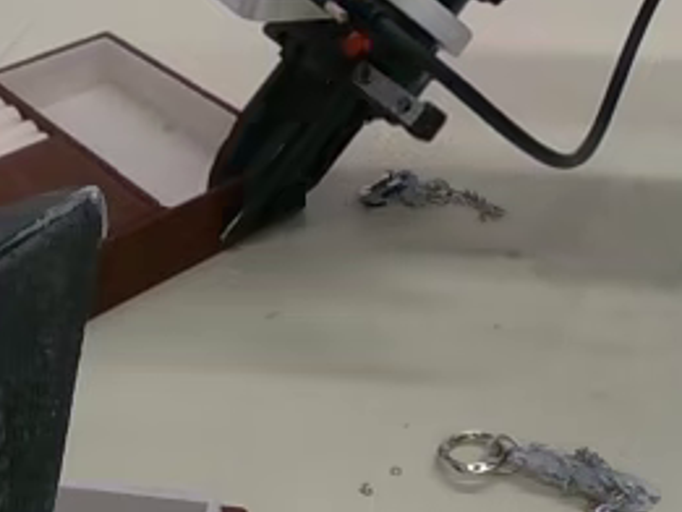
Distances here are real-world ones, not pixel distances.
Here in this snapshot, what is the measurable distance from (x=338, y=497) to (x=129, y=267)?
4.71 inches

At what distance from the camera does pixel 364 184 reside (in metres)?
0.438

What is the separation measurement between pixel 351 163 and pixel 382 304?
3.70 inches

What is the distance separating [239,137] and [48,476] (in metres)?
0.313

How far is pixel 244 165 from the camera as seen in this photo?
396 mm

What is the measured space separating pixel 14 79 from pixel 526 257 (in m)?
0.265

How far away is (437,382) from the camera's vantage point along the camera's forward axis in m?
0.345

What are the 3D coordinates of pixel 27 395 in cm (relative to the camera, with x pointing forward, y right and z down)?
(8.1, -2.4, 1.0)

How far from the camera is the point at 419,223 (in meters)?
0.414

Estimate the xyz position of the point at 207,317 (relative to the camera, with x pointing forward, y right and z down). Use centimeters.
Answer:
(37.7, -4.8, 2.1)

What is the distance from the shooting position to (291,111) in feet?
1.257

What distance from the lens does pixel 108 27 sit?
586 mm

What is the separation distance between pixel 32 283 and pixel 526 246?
0.332 meters

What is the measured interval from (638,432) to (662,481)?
1.9 centimetres

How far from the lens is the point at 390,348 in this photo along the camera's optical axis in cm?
35.9

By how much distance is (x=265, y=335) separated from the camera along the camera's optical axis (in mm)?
368

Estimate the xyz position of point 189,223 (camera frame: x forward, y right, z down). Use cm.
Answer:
(38.7, -5.6, -1.3)

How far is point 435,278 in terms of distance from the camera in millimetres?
387
